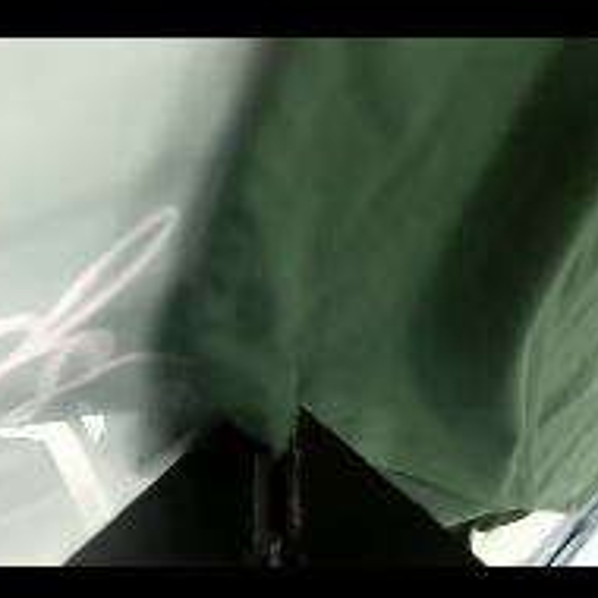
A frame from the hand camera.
In this picture, how far from the camera is the spot at pixel column 42, row 243? Use a full sentence.
The picture puts the spot at pixel column 42, row 243 at a depth of 0.11 metres.

Find the depth of the spot at pixel column 11, row 165. Use a full sentence.
The spot at pixel column 11, row 165 appears at a camera distance of 0.10 metres.

Guess how far the spot at pixel column 26, row 149 is from the lens. Use a full sentence.
The distance between the lens and the spot at pixel column 26, row 149 is 0.10 metres.

